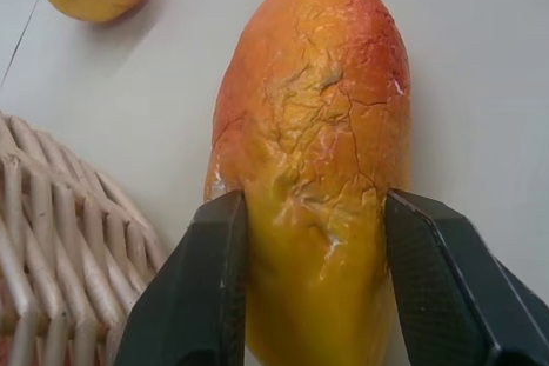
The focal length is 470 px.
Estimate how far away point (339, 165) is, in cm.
9.2
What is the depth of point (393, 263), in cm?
8.9
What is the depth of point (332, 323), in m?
0.09
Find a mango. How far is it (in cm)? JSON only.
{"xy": [316, 160], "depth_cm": 9.2}
